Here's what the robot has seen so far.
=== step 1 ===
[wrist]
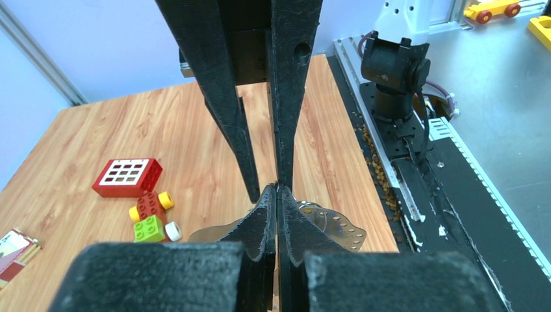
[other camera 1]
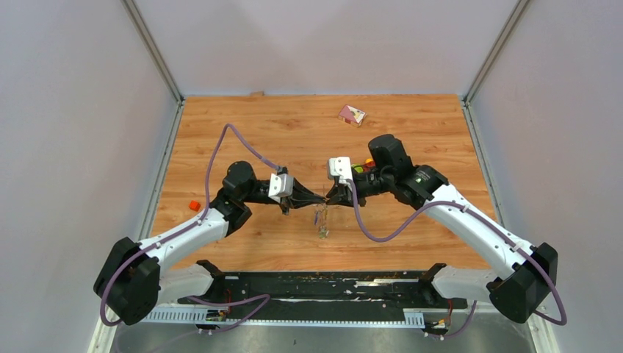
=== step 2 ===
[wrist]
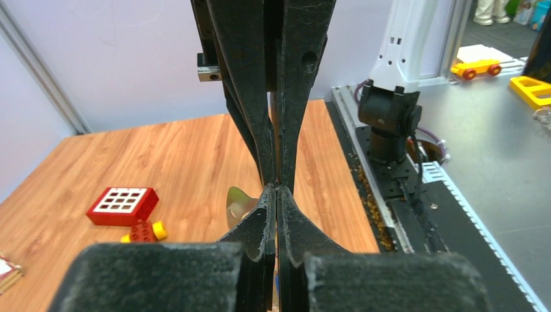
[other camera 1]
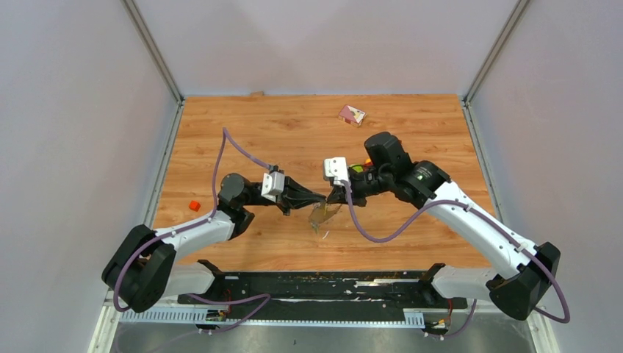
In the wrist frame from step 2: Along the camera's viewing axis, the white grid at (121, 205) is 471 millimeters out.
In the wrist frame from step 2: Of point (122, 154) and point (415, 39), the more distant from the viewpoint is point (122, 154).
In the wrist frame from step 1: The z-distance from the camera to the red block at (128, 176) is 473 millimeters.
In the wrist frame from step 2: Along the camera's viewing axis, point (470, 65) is 705 millimeters out.
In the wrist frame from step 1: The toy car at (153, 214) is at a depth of 417 millimeters.
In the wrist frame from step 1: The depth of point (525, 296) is 290 millimeters.
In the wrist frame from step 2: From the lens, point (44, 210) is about 537 millimeters away.
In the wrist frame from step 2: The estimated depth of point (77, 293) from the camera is 31 millimeters.
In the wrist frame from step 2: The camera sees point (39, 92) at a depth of 696 millimeters.
